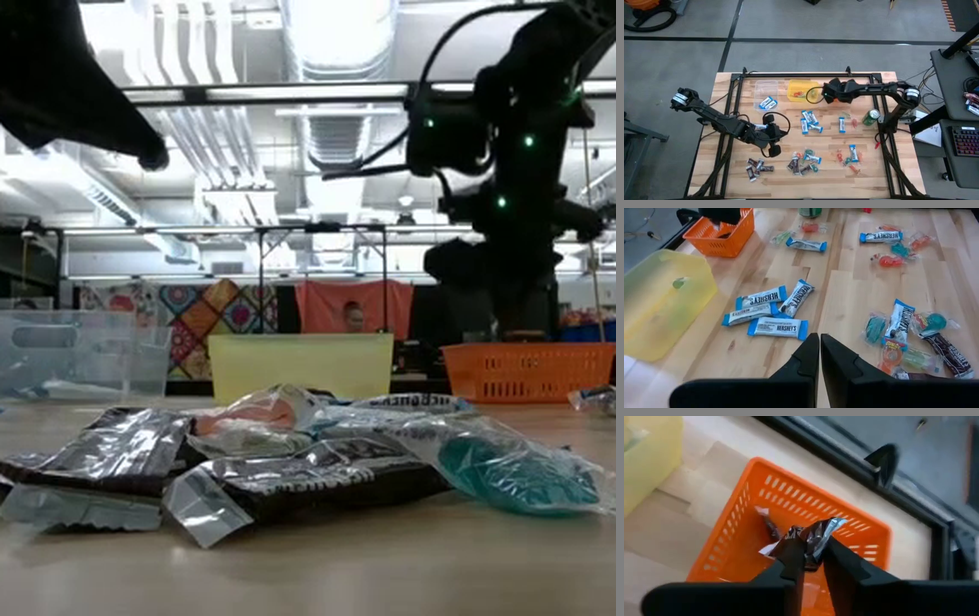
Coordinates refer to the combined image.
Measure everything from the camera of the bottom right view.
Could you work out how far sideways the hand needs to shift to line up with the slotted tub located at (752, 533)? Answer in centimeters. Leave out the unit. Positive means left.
+5.9
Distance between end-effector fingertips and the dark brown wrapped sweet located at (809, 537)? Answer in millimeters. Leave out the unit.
11
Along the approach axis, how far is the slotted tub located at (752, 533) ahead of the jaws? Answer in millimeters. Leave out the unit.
69
